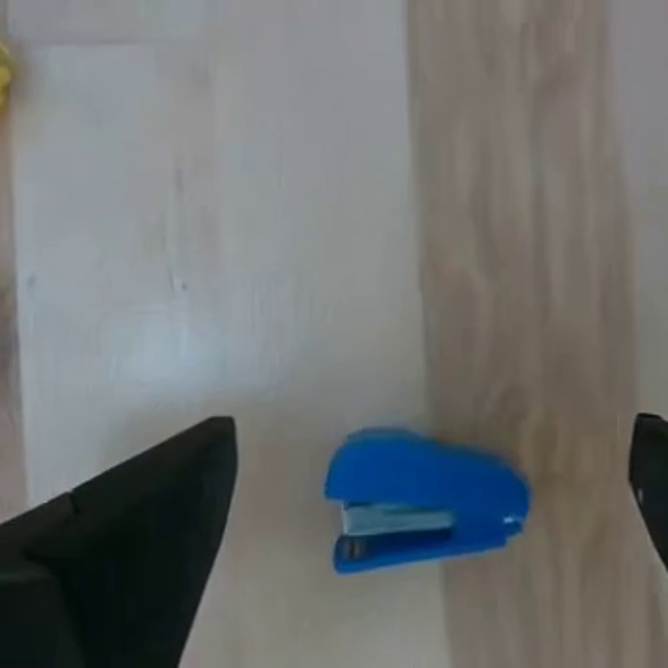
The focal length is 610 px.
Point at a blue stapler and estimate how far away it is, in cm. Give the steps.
Position in the image: (434, 498)
Edge pixels: (343, 503), (517, 474)
Apparent size = sqrt((517 - 343)**2 + (503 - 474)**2) = 176 px
Physical size ~ 3.5 cm
Distance from the camera = focal length * physical size / apparent size = 610 * 3.5 / 176 = 12.1 cm
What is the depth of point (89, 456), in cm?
12.9
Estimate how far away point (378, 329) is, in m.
0.13
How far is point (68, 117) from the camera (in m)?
0.13
